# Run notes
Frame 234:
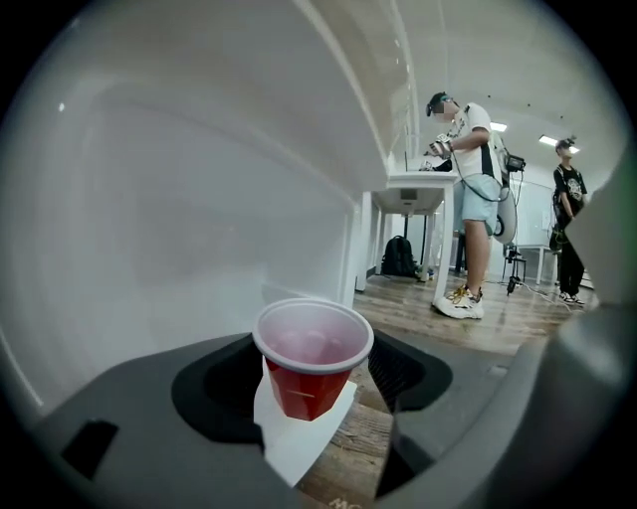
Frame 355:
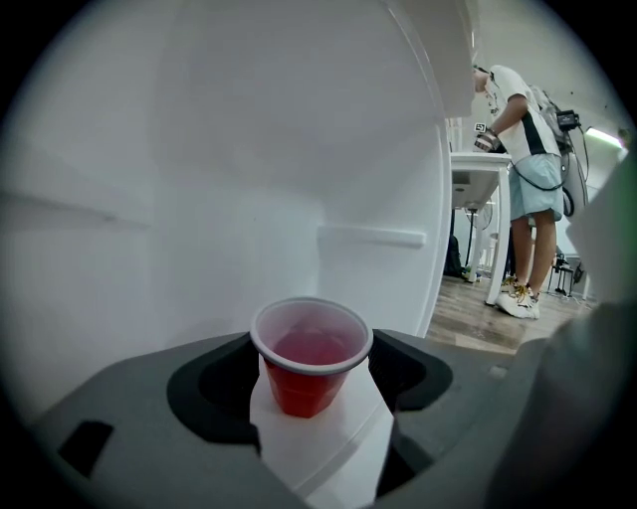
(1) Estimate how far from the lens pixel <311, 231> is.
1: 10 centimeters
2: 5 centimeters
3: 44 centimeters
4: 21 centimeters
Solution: 4: 21 centimeters
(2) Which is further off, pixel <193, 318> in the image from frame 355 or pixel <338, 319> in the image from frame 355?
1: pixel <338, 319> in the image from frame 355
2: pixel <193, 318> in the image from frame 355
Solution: 2: pixel <193, 318> in the image from frame 355
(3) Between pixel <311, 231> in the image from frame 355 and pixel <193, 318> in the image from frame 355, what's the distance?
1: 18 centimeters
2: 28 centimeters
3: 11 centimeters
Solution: 1: 18 centimeters
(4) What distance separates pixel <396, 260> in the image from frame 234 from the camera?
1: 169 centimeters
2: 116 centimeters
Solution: 1: 169 centimeters
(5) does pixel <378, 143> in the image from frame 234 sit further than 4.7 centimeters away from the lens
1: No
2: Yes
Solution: 2: Yes
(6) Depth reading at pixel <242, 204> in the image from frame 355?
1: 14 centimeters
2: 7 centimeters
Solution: 1: 14 centimeters
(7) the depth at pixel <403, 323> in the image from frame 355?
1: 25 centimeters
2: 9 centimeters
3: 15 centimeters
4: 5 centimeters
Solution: 3: 15 centimeters
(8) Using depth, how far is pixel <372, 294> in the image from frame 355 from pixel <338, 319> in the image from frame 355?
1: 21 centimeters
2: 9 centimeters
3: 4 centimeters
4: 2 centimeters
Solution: 2: 9 centimeters
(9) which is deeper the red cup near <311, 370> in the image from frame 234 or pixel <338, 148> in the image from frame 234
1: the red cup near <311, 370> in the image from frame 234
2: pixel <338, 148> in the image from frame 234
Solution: 2: pixel <338, 148> in the image from frame 234
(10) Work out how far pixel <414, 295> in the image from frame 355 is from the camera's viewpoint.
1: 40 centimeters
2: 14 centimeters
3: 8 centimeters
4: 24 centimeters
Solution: 2: 14 centimeters
